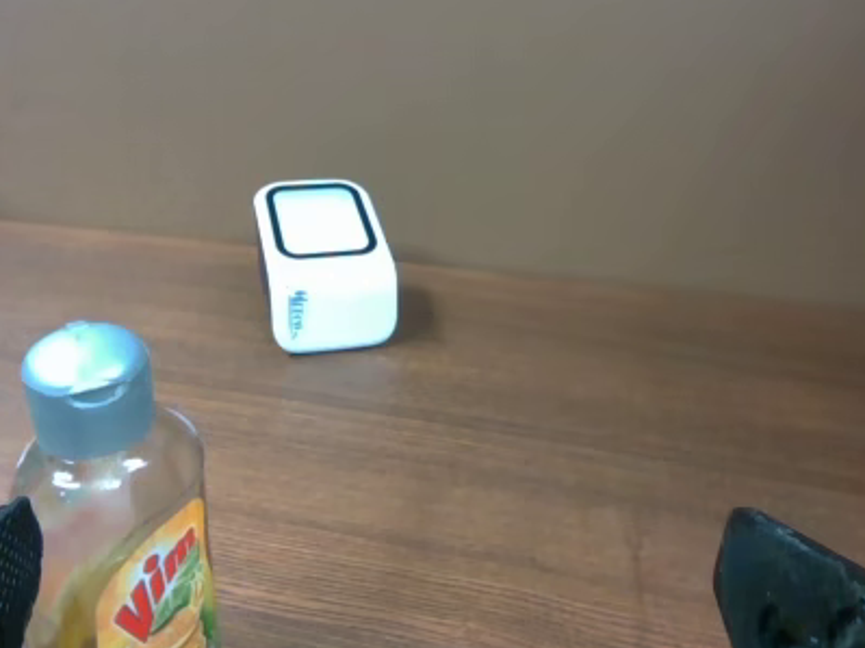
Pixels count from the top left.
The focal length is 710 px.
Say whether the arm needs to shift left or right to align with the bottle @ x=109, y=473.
left
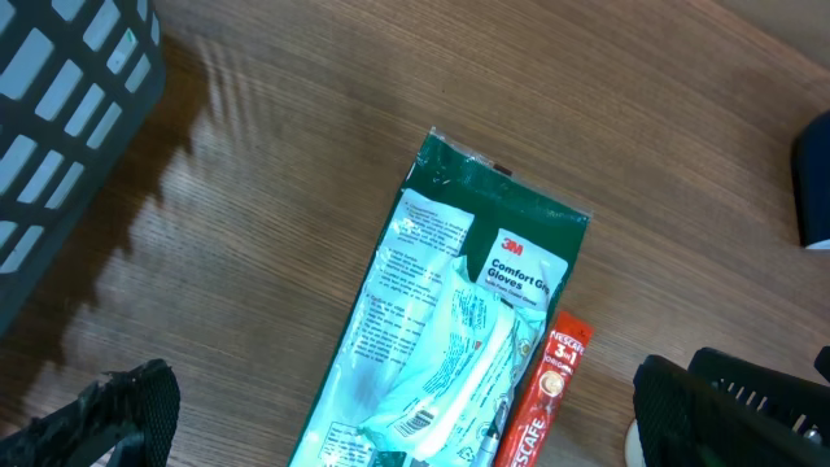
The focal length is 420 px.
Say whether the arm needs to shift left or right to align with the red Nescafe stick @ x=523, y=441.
right
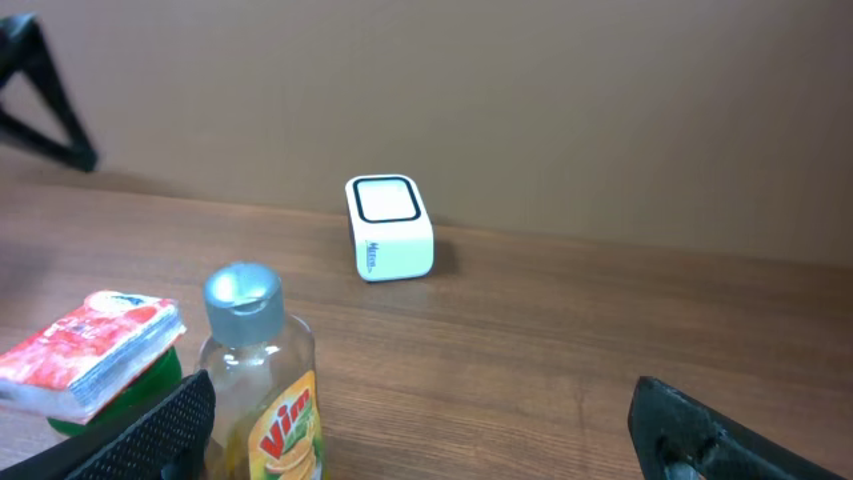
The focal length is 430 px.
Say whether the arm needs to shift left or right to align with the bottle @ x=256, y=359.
left
